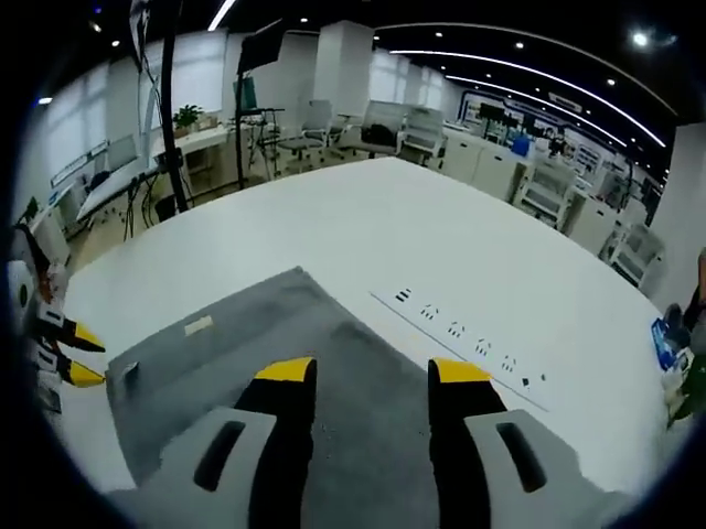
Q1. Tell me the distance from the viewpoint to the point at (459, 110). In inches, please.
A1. 212.6 inches

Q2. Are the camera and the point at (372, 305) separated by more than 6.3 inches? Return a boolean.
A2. True

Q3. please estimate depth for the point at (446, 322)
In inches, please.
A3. 11.1 inches

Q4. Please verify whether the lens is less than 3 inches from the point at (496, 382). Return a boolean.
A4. False

